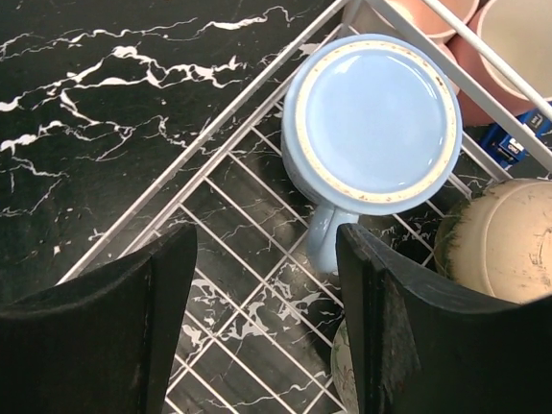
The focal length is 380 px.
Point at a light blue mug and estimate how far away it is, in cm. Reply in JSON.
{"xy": [371, 140], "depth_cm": 20.4}
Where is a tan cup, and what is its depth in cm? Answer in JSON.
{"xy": [529, 24], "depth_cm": 26.5}
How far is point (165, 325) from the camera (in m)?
0.113
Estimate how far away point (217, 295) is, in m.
0.314
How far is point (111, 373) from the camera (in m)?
0.077
